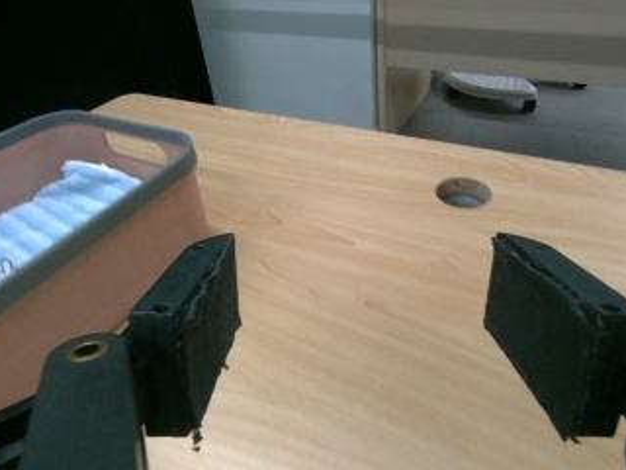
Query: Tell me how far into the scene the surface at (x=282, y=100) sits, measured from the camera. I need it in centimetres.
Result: 163.3
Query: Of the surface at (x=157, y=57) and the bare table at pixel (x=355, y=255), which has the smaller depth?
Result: bare table at pixel (x=355, y=255)
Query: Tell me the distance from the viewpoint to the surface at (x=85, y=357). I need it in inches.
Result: 2.5
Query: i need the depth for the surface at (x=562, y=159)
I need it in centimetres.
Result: 140.8
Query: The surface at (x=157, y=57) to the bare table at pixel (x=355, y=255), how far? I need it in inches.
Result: 56.0
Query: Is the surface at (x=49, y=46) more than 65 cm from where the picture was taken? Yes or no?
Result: yes
